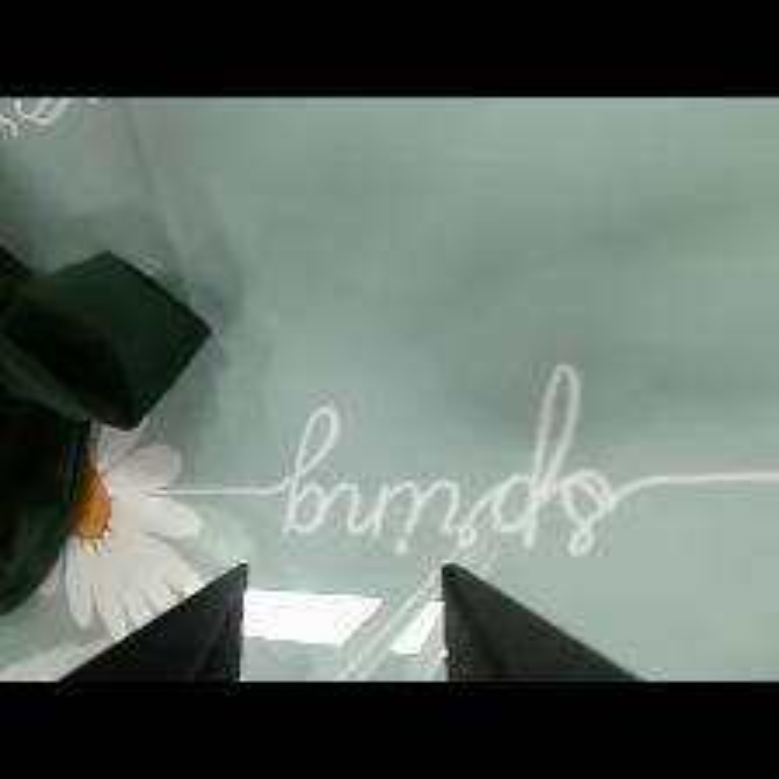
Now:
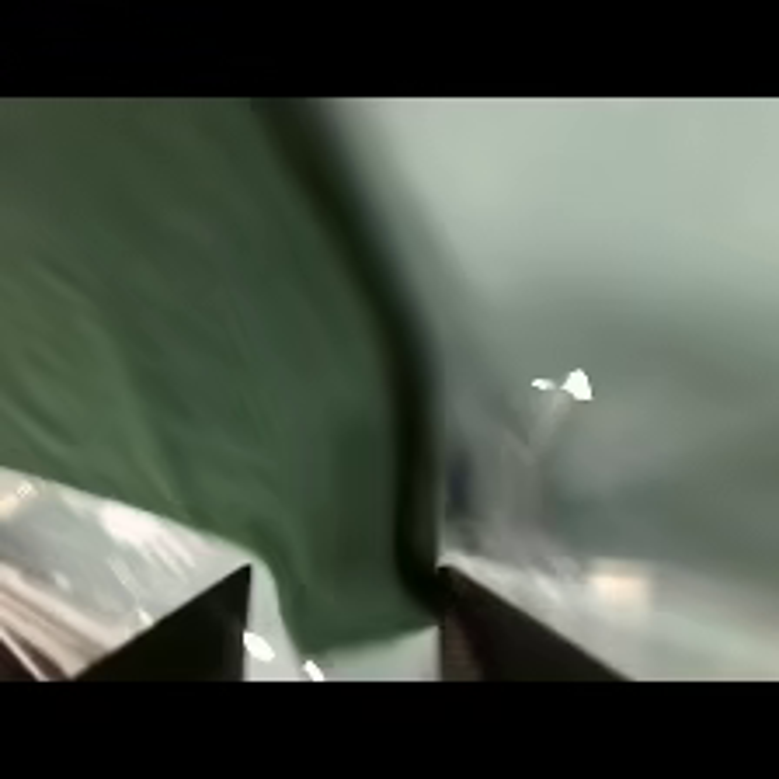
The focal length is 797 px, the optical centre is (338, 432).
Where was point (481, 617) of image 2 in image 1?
on the gripper
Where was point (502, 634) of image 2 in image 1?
on the gripper
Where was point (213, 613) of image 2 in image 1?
on the gripper
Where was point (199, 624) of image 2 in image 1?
on the gripper
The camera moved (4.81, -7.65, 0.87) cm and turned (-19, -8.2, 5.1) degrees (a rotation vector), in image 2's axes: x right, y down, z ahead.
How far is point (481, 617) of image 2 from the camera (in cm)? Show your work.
Same point in image 1: it moves with the camera, so can't triangulate
Depth: about 16.0 cm
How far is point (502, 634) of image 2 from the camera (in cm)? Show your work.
Same point in image 1: it moves with the camera, so can't triangulate
Depth: about 15.1 cm
